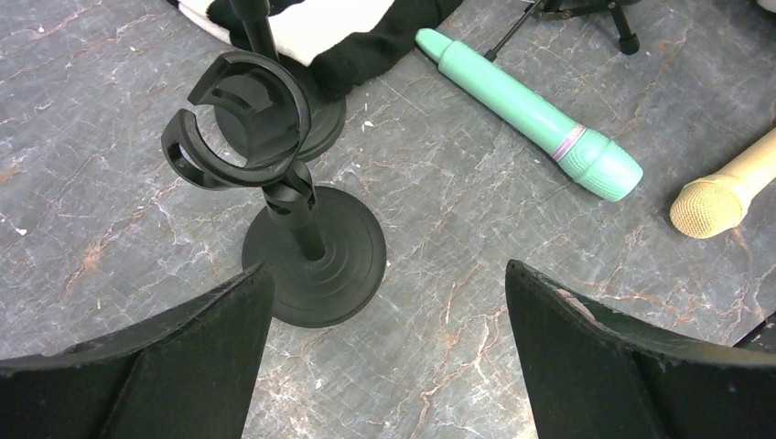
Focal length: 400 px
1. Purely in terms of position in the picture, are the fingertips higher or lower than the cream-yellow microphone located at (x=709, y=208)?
lower
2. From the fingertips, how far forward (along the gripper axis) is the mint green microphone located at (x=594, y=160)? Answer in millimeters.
164 mm
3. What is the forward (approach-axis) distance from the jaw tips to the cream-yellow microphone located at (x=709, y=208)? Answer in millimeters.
134 mm
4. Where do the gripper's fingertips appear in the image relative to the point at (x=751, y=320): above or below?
above
